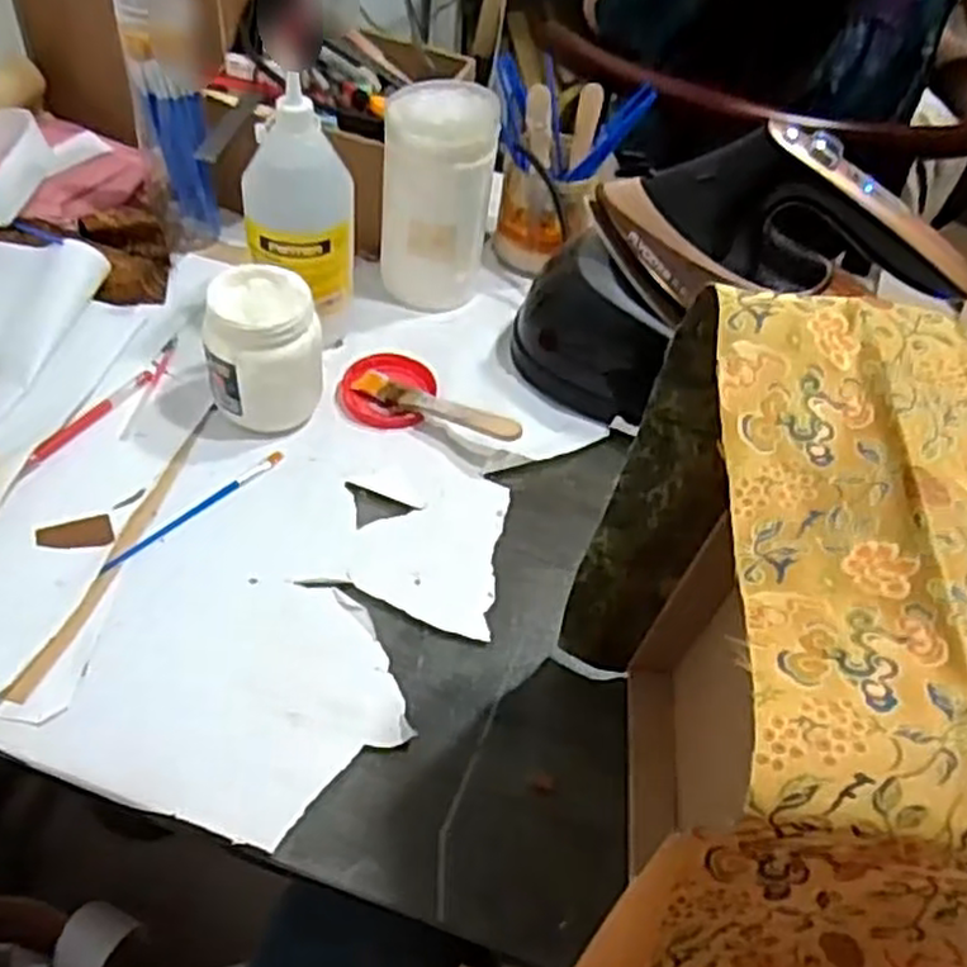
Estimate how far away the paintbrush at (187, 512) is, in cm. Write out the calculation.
Edge pixels: (100, 573), (283, 454)
Real span parallel to the image plane ≈ 14.3 cm
Apparent span = sqrt((283 - 100)^2 + (573 - 454)^2) = 218 px
Focal length ≈ 880 px
Depth = focal length * real span / apparent span = 880 * 14.3 / 218 = 57.7 cm
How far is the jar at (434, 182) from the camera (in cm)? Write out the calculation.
Edge pixels: (444, 79), (434, 312)
Real span parallel to the image plane ≈ 18.2 cm
Apparent span = sqrt((444 - 434)^2 + (312 - 79)^2) = 233 px
Depth = focal length * real span / apparent span = 880 * 18.2 / 233 = 68.7 cm
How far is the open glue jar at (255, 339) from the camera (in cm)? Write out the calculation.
Edge pixels: (261, 263), (261, 435)
Real span parallel to the image plane ≈ 11.7 cm
Apparent span = 435 - 263 = 172 px
Depth = focal length * real span / apparent span = 880 * 11.7 / 172 = 59.9 cm
